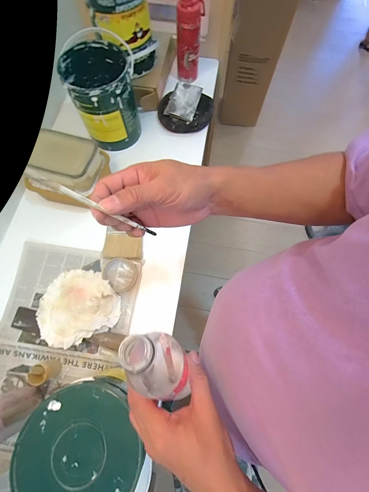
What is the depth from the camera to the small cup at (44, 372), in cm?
51.0
